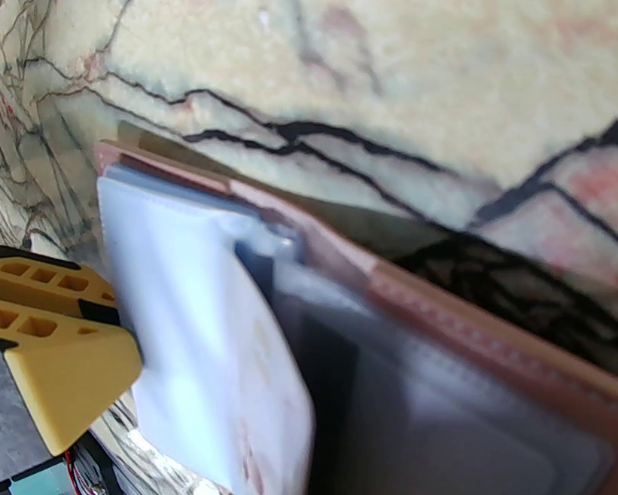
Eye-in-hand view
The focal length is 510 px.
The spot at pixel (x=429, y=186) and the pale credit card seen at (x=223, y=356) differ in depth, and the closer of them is the spot at pixel (x=429, y=186).
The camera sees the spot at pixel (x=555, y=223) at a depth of 6.1 cm.
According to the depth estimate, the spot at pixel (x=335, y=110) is 8.3 cm from the camera.
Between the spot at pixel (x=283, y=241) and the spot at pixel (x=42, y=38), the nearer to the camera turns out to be the spot at pixel (x=283, y=241).
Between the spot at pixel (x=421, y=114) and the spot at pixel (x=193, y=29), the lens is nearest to the spot at pixel (x=421, y=114).
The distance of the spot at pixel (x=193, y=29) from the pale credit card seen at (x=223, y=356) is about 7.6 cm.
